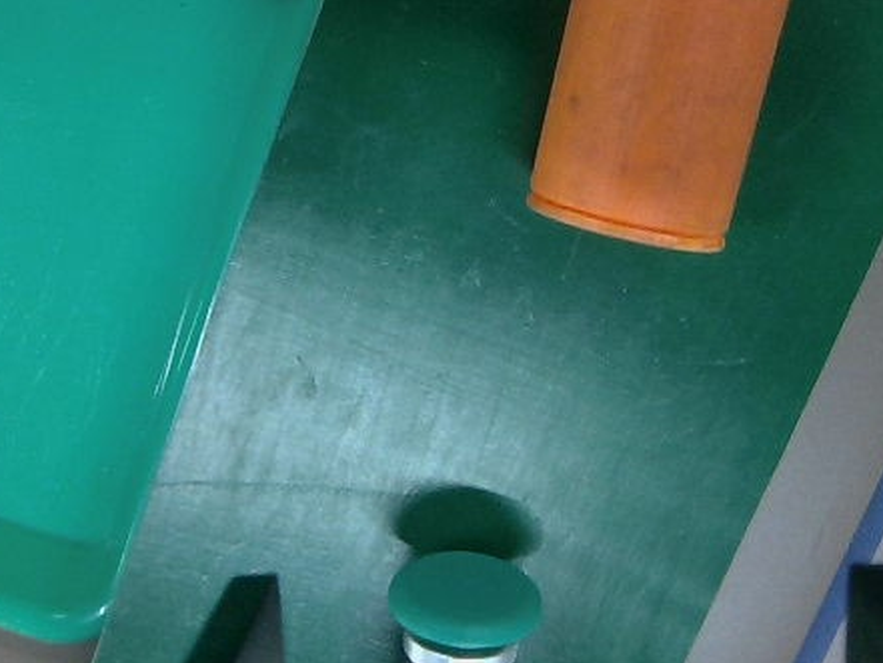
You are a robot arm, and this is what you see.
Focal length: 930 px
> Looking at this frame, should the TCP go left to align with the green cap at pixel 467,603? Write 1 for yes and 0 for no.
1
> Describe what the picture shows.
A green surface holds an orange cylindrical object, a green tray-like object on the left, and a small item with a round green top near the bottom, with dark gripper parts at the lower edges.
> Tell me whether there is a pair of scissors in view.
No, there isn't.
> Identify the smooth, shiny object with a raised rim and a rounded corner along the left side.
It looks like a green plastic tray.
